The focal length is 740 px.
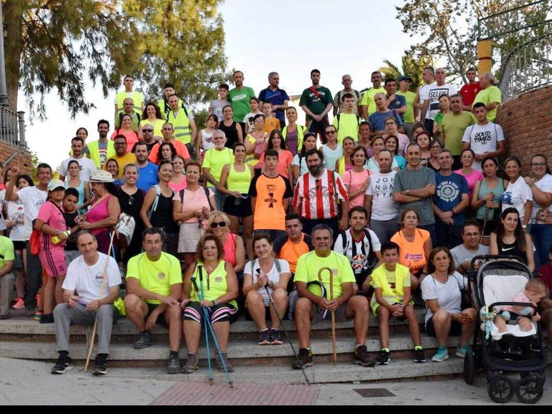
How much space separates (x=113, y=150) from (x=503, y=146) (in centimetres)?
626

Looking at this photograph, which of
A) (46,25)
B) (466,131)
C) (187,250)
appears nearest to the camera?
(187,250)

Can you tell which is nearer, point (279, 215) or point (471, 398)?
point (471, 398)

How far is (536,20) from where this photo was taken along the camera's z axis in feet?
37.9

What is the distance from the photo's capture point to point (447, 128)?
11981mm

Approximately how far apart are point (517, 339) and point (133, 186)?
5.25 meters

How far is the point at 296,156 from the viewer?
1153 centimetres

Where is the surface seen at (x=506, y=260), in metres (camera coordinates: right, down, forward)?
(2.54, 0.59, 8.17)

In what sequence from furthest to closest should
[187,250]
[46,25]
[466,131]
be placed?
[46,25]
[466,131]
[187,250]

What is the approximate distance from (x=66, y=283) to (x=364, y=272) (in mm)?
3479

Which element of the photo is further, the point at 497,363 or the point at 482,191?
the point at 482,191

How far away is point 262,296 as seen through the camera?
8.48 m

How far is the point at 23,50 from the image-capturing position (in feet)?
75.3

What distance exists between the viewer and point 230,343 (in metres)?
8.54

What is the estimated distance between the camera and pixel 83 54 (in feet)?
77.9

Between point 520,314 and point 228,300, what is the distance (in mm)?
3088

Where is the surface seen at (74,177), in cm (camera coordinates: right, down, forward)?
(-296, -44, 1097)

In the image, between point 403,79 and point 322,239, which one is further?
point 403,79

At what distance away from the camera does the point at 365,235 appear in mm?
9096

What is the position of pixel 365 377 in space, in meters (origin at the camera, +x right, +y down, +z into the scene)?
(0.96, 1.83, 7.95)

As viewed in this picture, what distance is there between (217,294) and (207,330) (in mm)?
429

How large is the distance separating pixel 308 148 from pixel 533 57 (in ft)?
12.1

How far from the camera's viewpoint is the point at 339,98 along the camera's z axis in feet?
47.2
